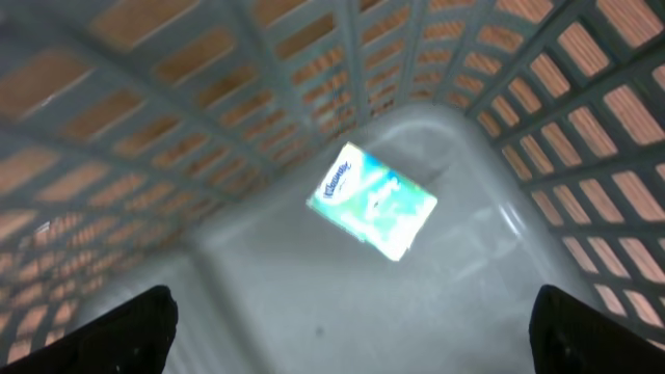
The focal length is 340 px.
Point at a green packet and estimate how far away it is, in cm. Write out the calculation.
Pixel: (368, 198)
Edge pixels: (327, 173), (418, 231)
Apparent size = sqrt((418 - 327)**2 + (231 - 173)**2) = 108 px
Physical size ~ 7.2 cm
Depth = focal length * physical size / apparent size = 340 * 7.2 / 108 = 22.7 cm
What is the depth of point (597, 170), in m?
0.162
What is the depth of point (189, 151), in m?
0.157
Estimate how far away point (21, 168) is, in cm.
11.1
